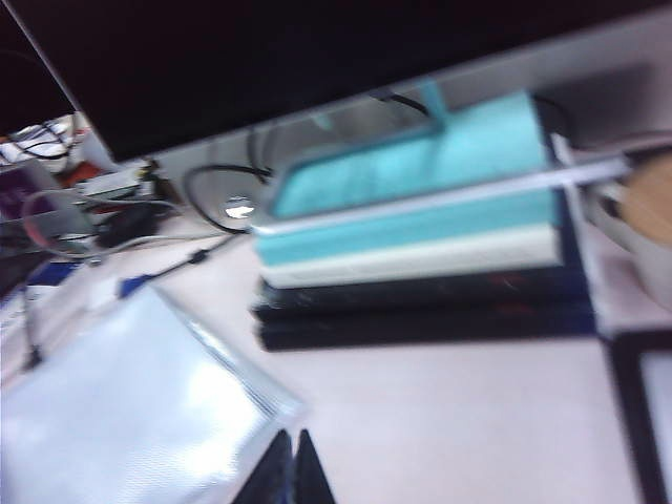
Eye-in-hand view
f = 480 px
1. How much further from the lens than the point at (314, 396) is the point at (116, 412)?
How much farther the point at (116, 412) is than the point at (314, 396) from the camera: 2.6 inches.
2. depth check: the file bag at (127, 421) vs the point at (541, 196), which is farther
As for the file bag at (127, 421) and the point at (541, 196), the farther away is the file bag at (127, 421).
3. Depth-wise, the point at (146, 267) or the point at (607, 223): which comes first?
Between the point at (146, 267) and the point at (607, 223), the one more in the foreground is the point at (607, 223).
4. Which is the closer of the two, the point at (183, 242) or the point at (278, 149)?
Weighing the point at (183, 242) against the point at (278, 149) for camera distance, the nearer is the point at (278, 149).
5. Measure the file bag at (127, 421) to the point at (314, 396), straight line.
The direct distance between the file bag at (127, 421) and the point at (314, 396) works out to 7.4 inches.
